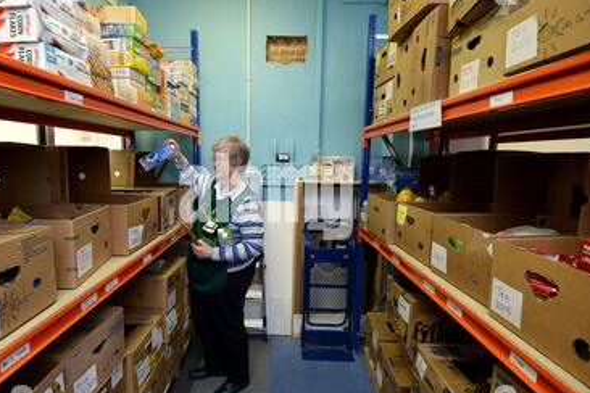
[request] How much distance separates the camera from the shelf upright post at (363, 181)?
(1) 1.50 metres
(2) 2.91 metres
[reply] 2
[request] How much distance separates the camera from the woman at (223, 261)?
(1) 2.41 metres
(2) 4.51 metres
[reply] 1
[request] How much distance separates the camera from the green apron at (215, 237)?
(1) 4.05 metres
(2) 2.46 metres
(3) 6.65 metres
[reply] 2
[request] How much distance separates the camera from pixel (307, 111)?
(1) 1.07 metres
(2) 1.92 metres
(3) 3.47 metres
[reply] 3
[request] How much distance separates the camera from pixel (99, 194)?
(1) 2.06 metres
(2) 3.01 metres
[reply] 1
